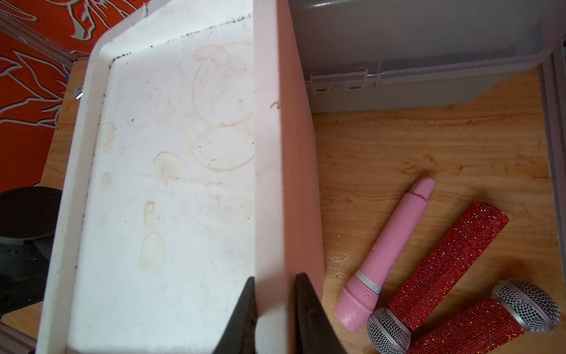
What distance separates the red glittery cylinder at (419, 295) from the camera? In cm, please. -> 26.2 cm
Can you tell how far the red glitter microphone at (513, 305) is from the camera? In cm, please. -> 23.4 cm
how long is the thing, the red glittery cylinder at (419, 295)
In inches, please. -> 7.2 in
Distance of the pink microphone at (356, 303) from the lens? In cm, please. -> 27.6 cm
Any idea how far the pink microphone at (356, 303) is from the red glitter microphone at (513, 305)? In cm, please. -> 17.6 cm
